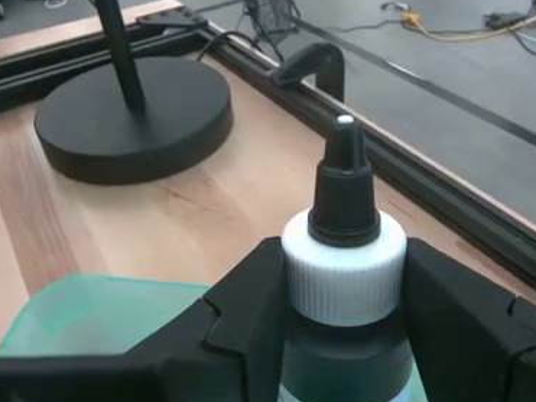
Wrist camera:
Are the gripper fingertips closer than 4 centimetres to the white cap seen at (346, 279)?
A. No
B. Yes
B

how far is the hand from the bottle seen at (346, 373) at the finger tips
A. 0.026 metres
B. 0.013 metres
A

